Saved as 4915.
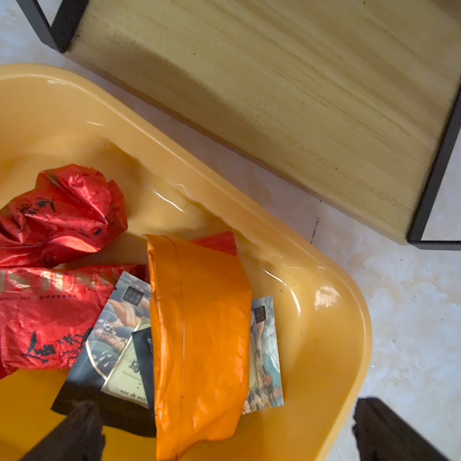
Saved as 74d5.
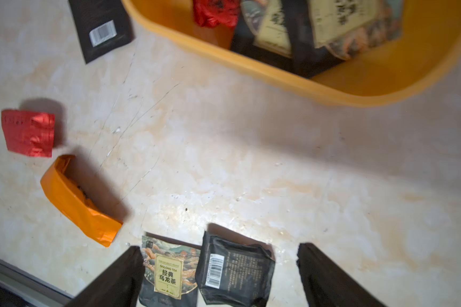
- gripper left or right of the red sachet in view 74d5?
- Right.
